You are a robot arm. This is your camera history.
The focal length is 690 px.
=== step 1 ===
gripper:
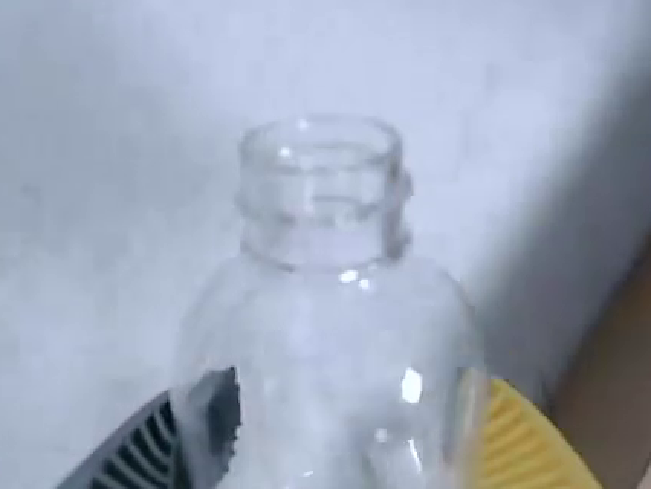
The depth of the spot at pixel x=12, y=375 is 17.3 cm.
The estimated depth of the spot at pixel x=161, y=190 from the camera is 18.8 cm.
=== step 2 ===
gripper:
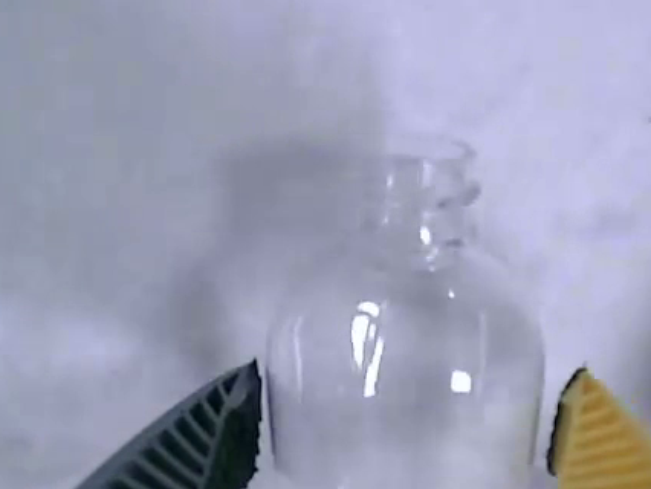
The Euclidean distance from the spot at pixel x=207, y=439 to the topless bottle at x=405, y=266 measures 4.4 cm.
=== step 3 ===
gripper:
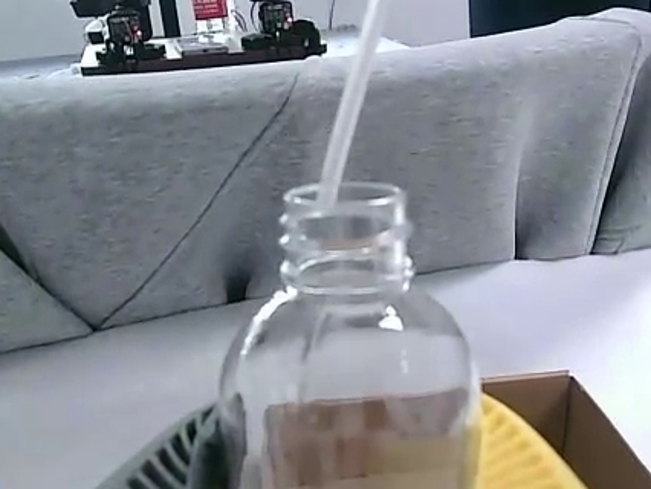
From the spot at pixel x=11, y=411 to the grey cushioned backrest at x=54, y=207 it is 13.8 cm.
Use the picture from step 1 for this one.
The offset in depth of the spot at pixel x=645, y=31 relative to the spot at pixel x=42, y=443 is 5.6 cm.
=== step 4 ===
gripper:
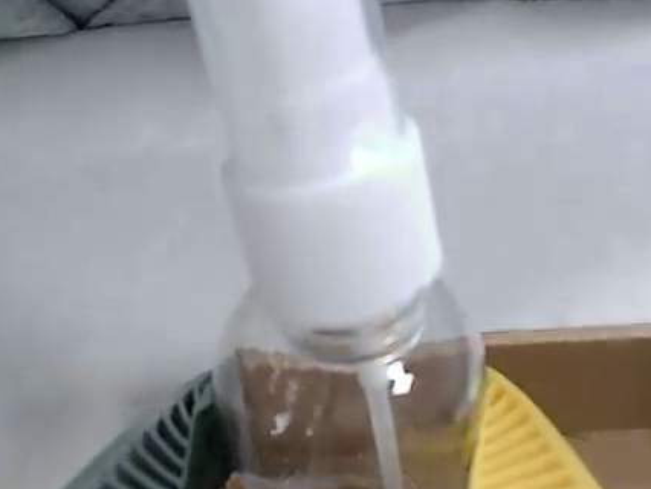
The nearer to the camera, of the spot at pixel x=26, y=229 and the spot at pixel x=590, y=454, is the spot at pixel x=590, y=454.
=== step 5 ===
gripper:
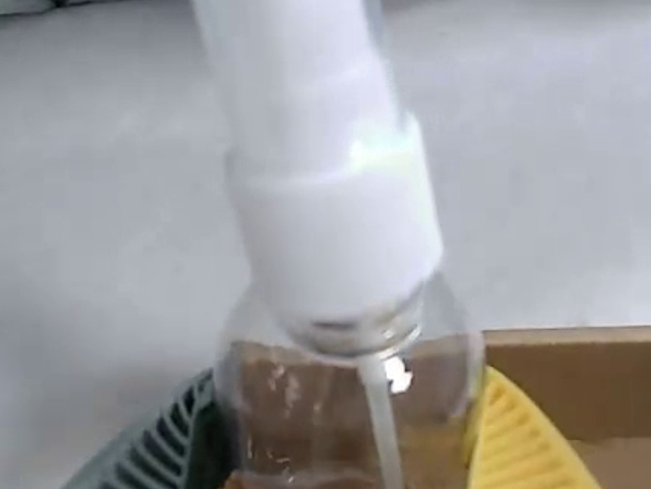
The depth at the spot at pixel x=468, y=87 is 29.4 cm.
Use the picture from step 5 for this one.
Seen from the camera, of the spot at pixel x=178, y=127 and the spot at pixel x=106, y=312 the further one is the spot at pixel x=178, y=127.
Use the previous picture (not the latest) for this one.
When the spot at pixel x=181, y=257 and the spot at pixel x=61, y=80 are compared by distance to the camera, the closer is the spot at pixel x=181, y=257.
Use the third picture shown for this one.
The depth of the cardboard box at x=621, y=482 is 27.4 cm.
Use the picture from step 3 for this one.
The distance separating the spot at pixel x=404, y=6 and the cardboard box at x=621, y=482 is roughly 190.1 cm.
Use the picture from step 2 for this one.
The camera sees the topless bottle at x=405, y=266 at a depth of 11.8 cm.
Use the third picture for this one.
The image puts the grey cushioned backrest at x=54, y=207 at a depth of 34.2 cm.
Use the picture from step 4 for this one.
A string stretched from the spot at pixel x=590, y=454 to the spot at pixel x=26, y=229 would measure 20.7 cm.
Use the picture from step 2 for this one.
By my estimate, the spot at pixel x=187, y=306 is 12.4 cm from the camera.
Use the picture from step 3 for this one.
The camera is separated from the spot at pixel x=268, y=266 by 43.8 cm.
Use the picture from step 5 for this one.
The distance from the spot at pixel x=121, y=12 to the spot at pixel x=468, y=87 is 16.8 cm.
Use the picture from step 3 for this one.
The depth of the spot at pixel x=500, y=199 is 44.3 cm.
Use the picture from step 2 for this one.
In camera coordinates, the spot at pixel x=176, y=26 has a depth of 10.9 cm.
